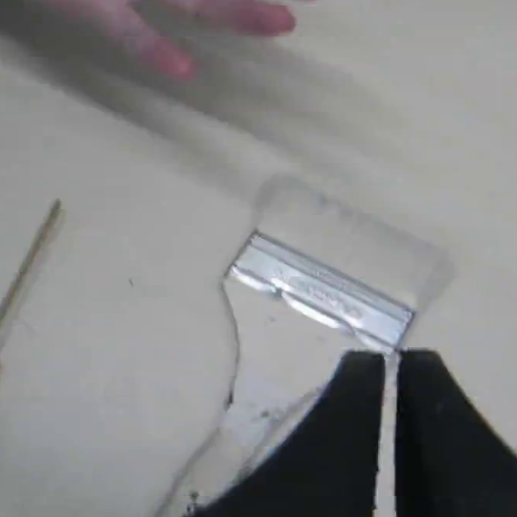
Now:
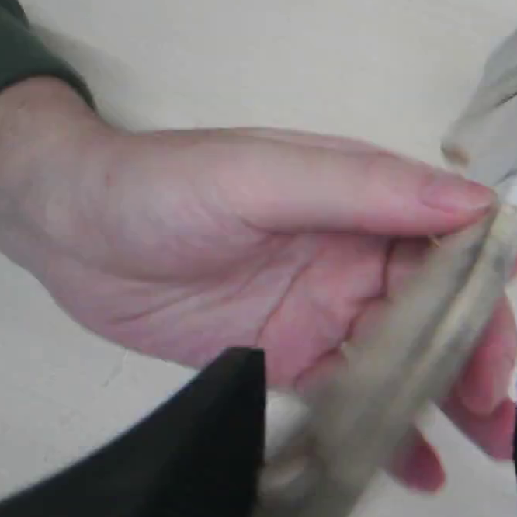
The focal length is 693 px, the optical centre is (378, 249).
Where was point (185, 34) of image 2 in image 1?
out of view
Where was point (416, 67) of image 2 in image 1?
out of view
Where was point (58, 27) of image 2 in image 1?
out of view
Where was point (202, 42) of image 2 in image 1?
out of view
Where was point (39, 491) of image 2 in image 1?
on the gripper
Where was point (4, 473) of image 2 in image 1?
out of view
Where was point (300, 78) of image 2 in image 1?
out of view
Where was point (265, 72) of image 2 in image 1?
out of view
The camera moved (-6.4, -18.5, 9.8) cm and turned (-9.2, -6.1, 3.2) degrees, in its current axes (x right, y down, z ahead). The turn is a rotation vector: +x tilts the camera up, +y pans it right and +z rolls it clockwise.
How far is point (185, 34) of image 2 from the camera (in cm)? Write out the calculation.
In image 1: out of view, so can't triangulate
Estimated depth ≈ 33.6 cm
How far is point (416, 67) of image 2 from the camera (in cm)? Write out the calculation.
In image 1: out of view, so can't triangulate
Estimated depth ≈ 33.0 cm
